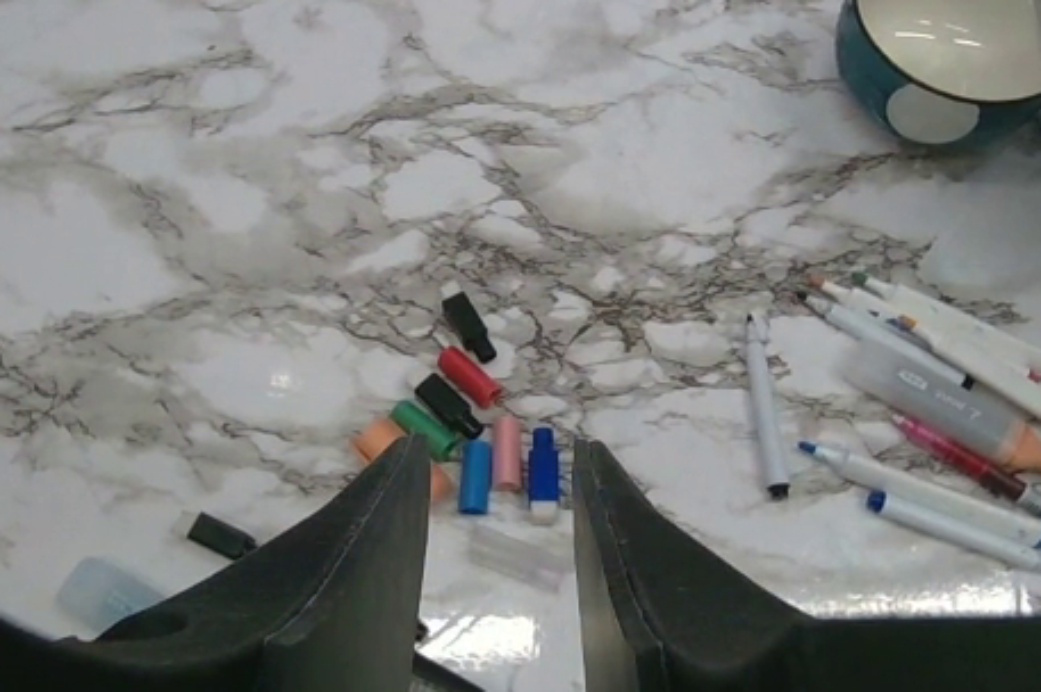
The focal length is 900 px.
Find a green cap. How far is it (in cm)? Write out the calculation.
Pixel: (413, 417)
Edges: (395, 409), (452, 451)
Span in pixels = sqrt((452 - 395)**2 + (451 - 409)**2) = 71 px
Real span ~ 3.1 cm
Distance = focal length * real span / span in pixels = 900 * 3.1 / 71 = 39.3 cm
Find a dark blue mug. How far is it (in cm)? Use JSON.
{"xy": [939, 28], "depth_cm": 47.9}
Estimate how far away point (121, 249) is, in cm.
42.7
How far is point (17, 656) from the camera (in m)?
0.039
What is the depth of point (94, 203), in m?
0.437
